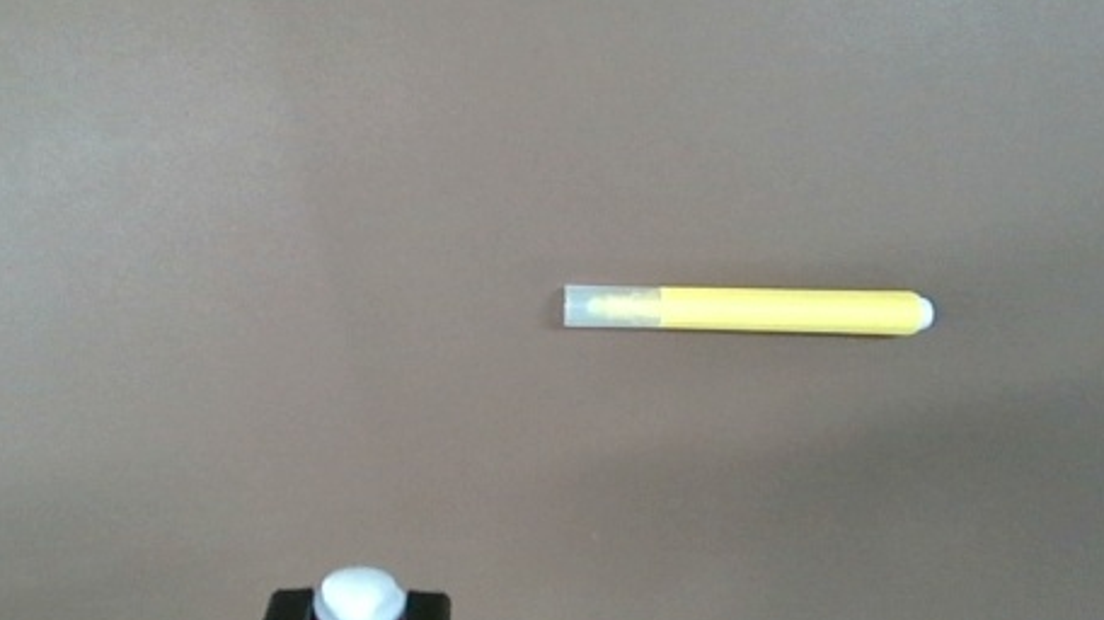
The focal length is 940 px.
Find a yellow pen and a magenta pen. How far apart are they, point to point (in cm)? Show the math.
Yellow pen: pixel (693, 308), depth ≈ 34.3 cm
Magenta pen: pixel (359, 604), depth ≈ 14.7 cm
Gap in the image plane ≈ 11.8 cm
Depth gap = 34.3 - 14.7 = 19.6 cm
Distance = √(gap in the image plane² + depth gap²) = √(11.8² + 19.6²) = 22.9 cm
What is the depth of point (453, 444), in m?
0.365
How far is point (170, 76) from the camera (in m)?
0.359
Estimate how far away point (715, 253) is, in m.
0.349
